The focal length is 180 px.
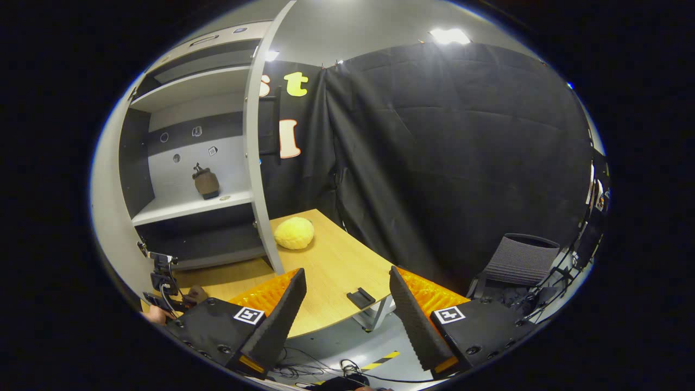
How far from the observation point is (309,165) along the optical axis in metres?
1.228

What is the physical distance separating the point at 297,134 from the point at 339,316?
121.5 cm

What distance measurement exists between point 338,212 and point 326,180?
293 mm

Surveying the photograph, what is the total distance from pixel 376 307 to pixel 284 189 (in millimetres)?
1026

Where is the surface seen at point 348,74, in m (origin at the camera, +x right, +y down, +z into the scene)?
(0.005, -1.040, 0.949)

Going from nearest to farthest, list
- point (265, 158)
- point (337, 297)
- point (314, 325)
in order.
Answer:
point (314, 325), point (337, 297), point (265, 158)

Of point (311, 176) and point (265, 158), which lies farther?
point (311, 176)

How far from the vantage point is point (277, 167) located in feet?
3.533

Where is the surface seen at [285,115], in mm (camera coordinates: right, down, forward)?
(-440, -663, 1018)

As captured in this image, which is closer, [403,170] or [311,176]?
[403,170]

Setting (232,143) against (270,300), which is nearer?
(270,300)

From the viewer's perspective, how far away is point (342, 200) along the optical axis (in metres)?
1.229

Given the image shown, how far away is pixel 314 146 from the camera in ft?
3.963

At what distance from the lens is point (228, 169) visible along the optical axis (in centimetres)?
58.8

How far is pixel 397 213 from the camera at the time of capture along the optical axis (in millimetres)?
936

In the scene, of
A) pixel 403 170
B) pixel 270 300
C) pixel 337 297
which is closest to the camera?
pixel 270 300

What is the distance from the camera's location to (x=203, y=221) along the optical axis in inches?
20.33

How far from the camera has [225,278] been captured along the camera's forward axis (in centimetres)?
43.0

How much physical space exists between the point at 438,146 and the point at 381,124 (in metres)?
0.359

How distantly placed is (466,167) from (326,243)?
0.743 metres

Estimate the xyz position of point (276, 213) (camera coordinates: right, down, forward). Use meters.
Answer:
(-0.510, 0.109, 1.141)

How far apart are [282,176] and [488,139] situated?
1.225 meters

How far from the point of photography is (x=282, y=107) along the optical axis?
0.982m
